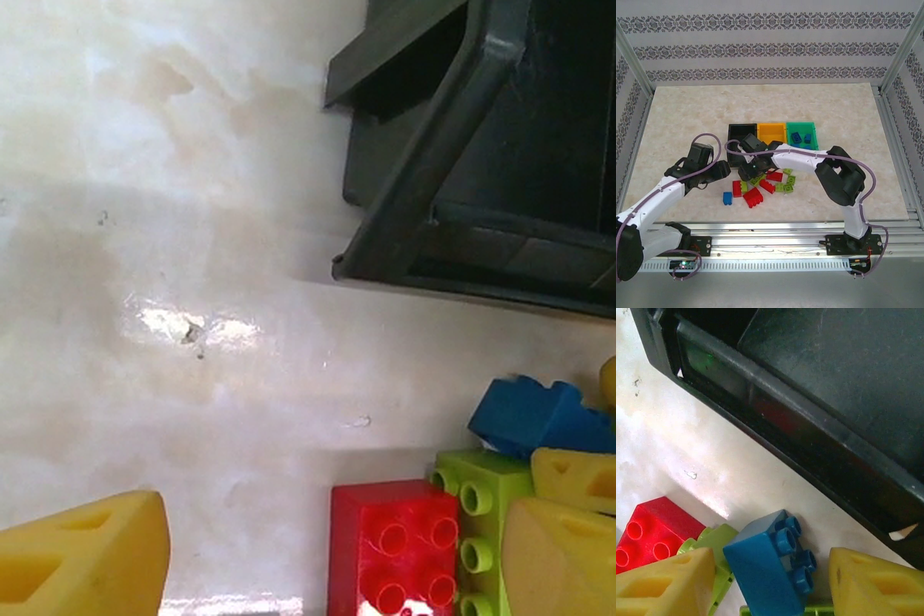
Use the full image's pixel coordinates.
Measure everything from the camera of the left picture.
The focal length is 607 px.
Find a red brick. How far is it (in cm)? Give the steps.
Location: (388, 576)
Endpoints: (329, 572), (455, 576)
Size in the image = √((455 - 329)² + (576 - 572)²) = 126 px
Physical size ≈ 3.6 cm
Depth = focal length × physical size / size in the image = 607 × 3.6 / 126 = 17.3 cm
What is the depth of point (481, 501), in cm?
16.8
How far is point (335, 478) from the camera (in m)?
0.179
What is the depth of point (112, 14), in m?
0.152
